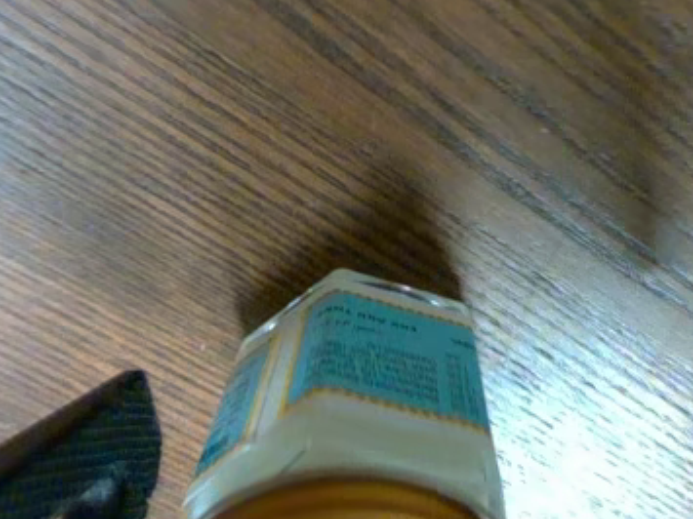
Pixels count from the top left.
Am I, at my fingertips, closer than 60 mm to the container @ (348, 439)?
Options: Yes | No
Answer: Yes
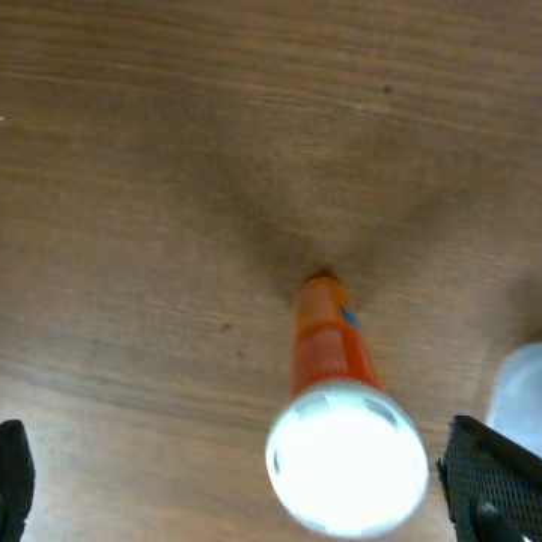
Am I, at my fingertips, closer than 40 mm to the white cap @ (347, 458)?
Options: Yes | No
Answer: Yes
